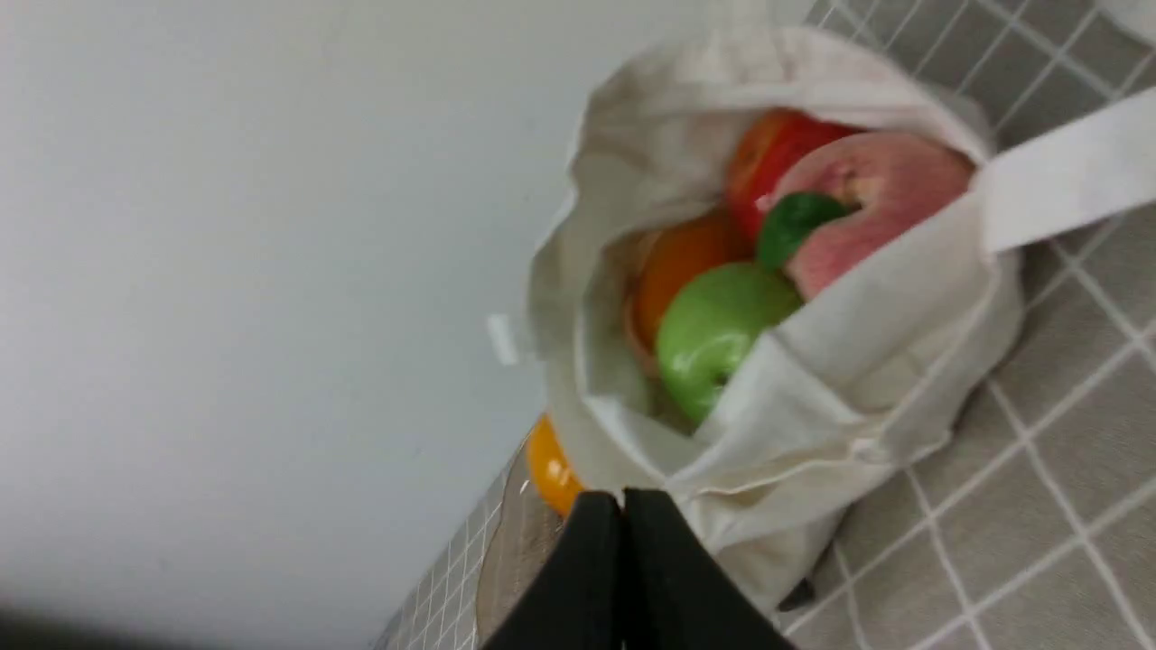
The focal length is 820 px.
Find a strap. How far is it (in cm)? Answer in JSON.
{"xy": [1073, 177], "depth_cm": 20.0}
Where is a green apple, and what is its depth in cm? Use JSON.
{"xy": [736, 301], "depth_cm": 29.5}
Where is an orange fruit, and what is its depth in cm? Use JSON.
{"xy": [704, 242], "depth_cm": 35.0}
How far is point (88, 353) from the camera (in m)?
0.70
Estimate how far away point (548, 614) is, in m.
0.08
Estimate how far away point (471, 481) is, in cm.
82.7
